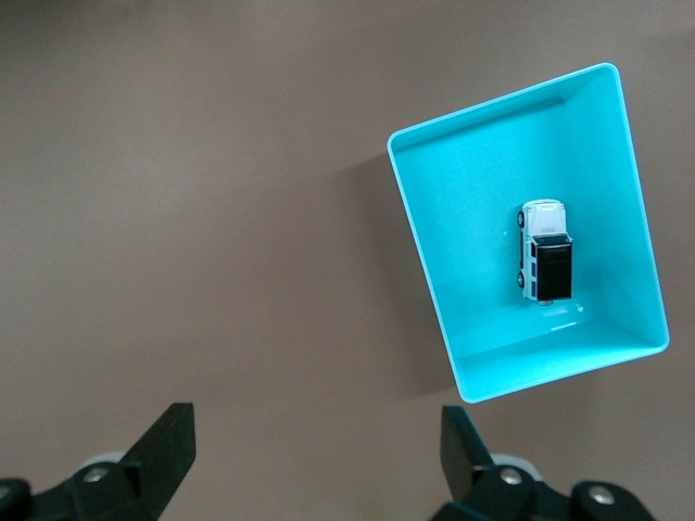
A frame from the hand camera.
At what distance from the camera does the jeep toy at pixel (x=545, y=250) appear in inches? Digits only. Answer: 20.0
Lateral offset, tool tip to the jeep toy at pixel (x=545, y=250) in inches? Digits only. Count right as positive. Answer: +9.9
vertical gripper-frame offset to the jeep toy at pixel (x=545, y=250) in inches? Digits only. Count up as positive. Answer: +1.3
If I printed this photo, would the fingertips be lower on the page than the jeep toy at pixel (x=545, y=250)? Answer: yes
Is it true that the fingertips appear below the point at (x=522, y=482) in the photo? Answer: no
